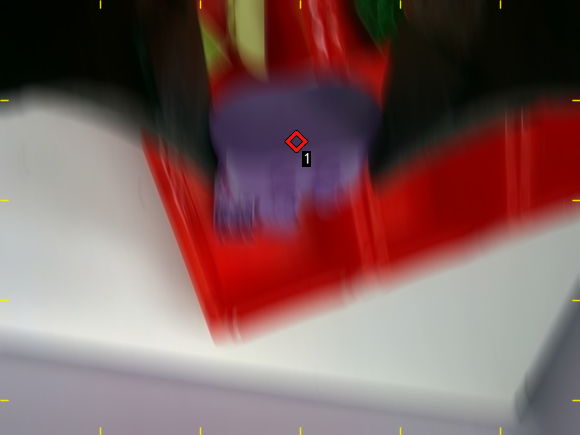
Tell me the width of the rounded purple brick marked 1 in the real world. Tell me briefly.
To grasp the rounded purple brick marked 1, the gripper must open about 55 mm.
